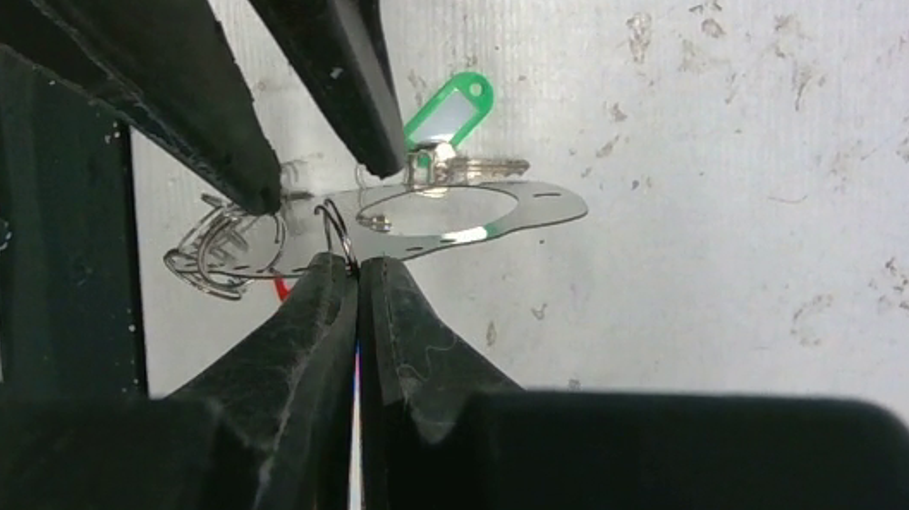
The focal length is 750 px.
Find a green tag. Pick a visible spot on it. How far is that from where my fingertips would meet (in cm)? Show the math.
Where the fingertips would meet: pixel (356, 265), depth ≈ 14.9 cm
Green tag: pixel (454, 110), depth ≈ 32.9 cm
Ahead = object depth − fingertip depth = 32.9 − 14.9 = 18.0 cm
Right of the fingertips ≈ 4.0 cm
Down from the fingertips ≈ -4.6 cm
Total distance = √(ahead² + right² + down²) = √(18.0² + 4.0² + (-4.6)²) = 19.0 cm
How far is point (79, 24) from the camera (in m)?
0.099
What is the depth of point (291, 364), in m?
0.087
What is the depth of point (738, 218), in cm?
33.3
